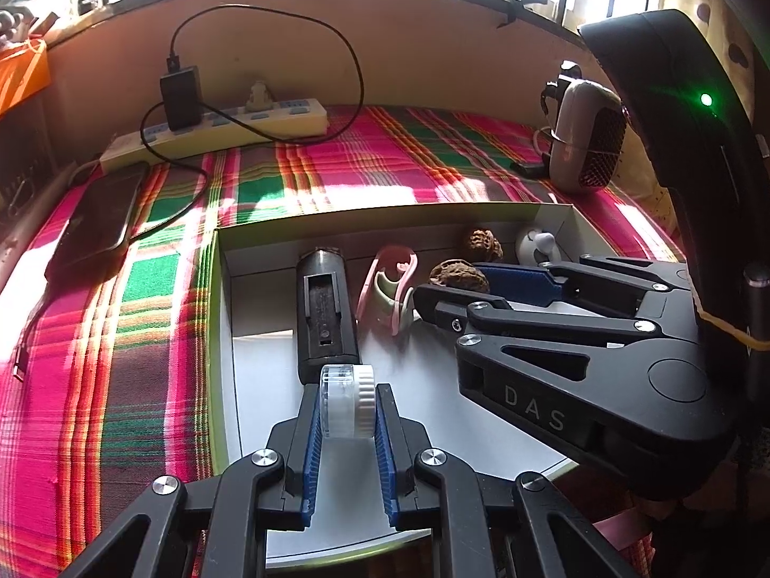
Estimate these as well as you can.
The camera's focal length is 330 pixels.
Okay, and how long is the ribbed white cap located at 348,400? 27 millimetres.
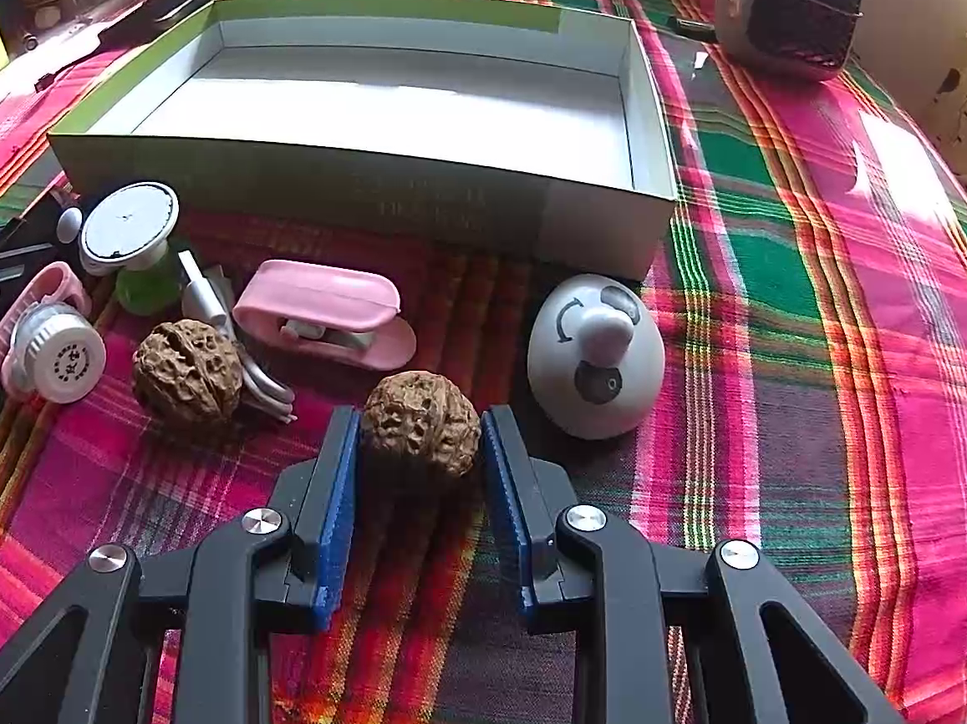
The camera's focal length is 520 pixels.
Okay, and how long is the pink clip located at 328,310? 48 millimetres.
